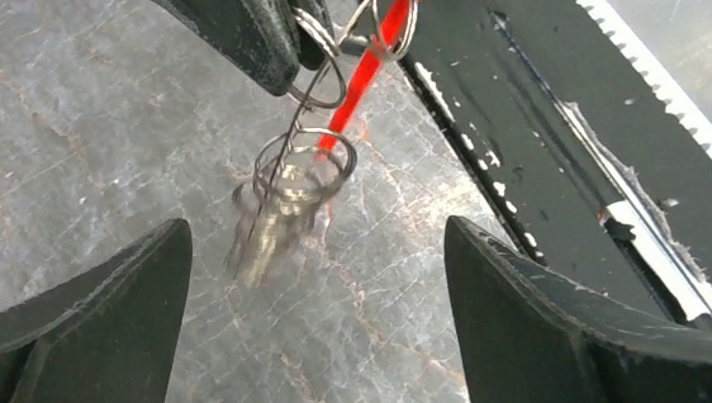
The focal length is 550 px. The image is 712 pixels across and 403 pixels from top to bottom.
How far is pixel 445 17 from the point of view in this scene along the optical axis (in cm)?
35.4

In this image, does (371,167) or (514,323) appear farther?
(371,167)

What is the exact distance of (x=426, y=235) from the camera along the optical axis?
317 millimetres

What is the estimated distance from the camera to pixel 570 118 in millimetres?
328

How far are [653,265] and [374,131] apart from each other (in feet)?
0.556

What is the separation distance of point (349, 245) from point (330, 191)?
0.034 m

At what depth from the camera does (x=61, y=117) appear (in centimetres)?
35.2

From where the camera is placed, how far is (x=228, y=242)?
322 mm

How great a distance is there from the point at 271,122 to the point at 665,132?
0.761 ft

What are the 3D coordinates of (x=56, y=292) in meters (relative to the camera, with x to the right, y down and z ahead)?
(-0.052, 0.016, 0.094)

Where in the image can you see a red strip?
(390, 34)

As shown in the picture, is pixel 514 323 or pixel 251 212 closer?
pixel 514 323

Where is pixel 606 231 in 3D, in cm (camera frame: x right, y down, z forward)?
(13.7, 1.6, 31.2)

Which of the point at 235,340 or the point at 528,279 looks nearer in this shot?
the point at 528,279

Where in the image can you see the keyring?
[297,179]

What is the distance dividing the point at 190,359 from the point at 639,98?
0.299 m

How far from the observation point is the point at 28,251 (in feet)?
1.073

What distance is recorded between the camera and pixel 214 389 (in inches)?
11.81

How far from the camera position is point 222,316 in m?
0.310
